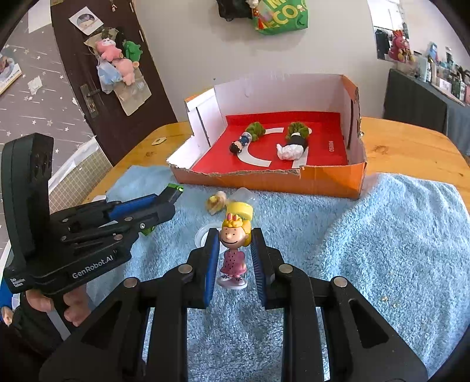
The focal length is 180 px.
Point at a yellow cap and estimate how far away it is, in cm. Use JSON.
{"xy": [240, 208], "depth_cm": 19.0}
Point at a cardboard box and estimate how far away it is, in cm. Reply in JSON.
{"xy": [260, 94], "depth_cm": 33.8}
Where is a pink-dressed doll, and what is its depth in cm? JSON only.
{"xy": [235, 234], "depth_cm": 10.9}
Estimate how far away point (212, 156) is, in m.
0.33
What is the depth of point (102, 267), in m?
0.08
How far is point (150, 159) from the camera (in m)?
0.43
